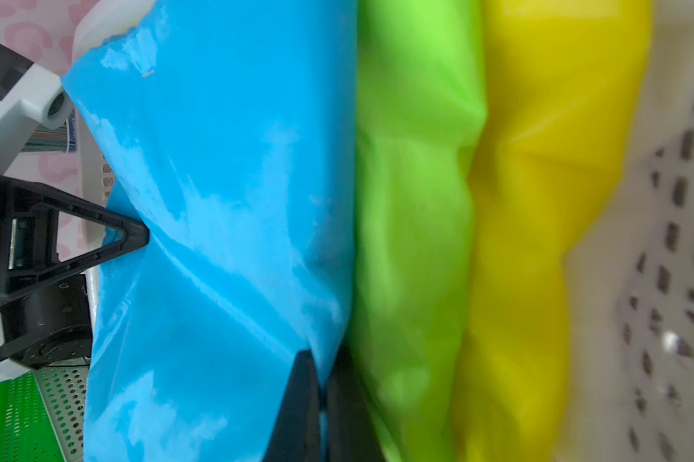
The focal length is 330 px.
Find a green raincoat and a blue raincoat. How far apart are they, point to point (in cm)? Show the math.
Green raincoat: at (413, 144), depth ≈ 7.4 cm
Blue raincoat: at (231, 194), depth ≈ 10.6 cm
Difference in the image plane ≈ 5.1 cm
Depth difference = 10.6 - 7.4 = 3.2 cm
Straight-line distance = sqrt(difference in the image plane^2 + depth difference^2) = sqrt(5.1^2 + 3.2^2) = 6.0 cm
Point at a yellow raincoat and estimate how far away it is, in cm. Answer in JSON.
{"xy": [558, 144], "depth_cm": 7.0}
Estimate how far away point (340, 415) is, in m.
0.068
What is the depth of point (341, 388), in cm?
7.4
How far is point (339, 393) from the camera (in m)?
0.074
